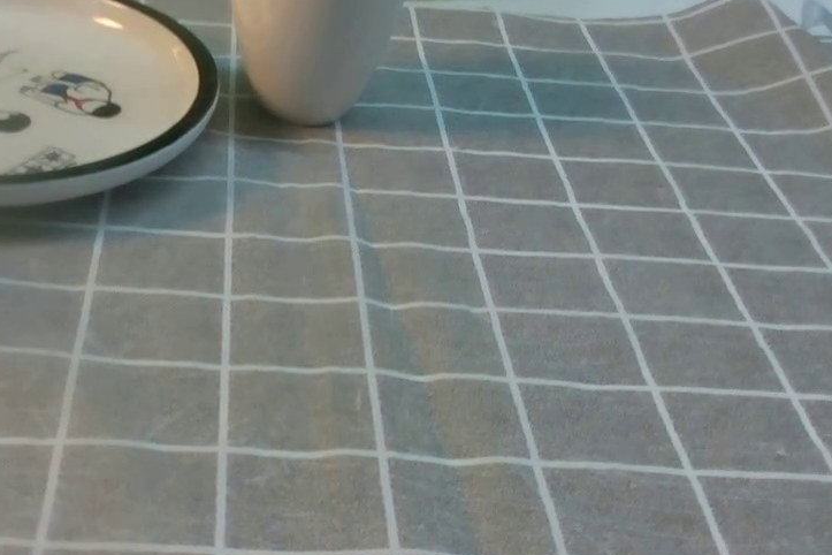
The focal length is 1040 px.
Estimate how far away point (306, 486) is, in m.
0.306
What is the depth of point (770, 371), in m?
0.369
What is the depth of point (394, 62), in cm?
52.4
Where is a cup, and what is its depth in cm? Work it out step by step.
Position in the image: (315, 24)
Edge pixels: (241, 52), (384, 52)
Size in pixels = 384 - 241 = 143 px
Physical size ~ 6.2 cm
Depth = focal length * physical size / size in pixels = 1040 * 6.2 / 143 = 45.1 cm
